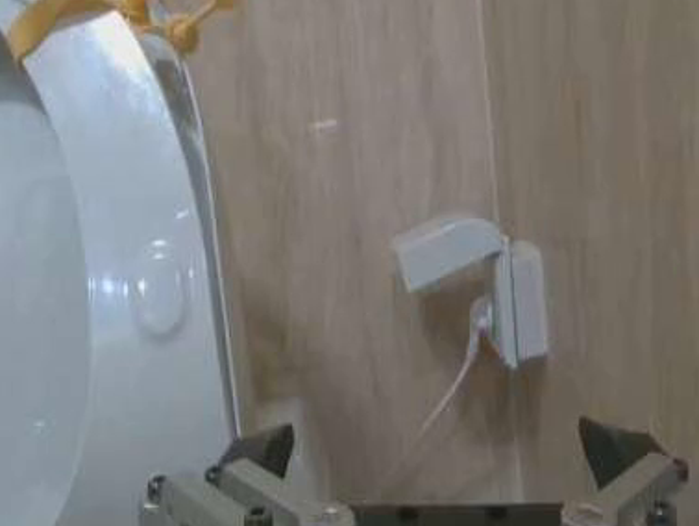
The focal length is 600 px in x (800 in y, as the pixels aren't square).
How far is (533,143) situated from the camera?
0.614 metres

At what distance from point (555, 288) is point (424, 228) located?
16.9 centimetres

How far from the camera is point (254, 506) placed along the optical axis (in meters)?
0.146

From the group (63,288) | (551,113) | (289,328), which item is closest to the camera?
(63,288)

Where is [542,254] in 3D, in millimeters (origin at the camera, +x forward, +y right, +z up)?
(617, 205, 6)

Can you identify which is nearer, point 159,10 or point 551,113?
point 159,10

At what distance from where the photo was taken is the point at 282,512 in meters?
0.139

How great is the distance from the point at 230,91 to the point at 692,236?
55.4 cm

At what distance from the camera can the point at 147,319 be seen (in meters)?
0.401

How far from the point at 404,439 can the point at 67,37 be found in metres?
0.508

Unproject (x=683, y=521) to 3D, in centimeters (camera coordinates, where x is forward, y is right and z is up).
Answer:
(12.8, 7.5, -4.4)

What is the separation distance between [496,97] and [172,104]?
16.72 inches

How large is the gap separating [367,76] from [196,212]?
390 mm

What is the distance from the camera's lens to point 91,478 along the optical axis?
398mm

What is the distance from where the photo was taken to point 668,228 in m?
0.375

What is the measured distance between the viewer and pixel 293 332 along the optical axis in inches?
30.06

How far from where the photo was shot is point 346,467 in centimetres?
76.5

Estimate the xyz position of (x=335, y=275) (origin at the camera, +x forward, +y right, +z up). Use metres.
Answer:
(0.762, -0.014, -0.012)

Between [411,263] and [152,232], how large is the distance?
29.1 centimetres

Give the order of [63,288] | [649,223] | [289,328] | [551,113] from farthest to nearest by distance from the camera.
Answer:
[289,328]
[551,113]
[63,288]
[649,223]

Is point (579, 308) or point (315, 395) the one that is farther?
point (315, 395)

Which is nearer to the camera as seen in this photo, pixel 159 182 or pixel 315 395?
pixel 159 182

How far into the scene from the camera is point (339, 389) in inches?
30.13
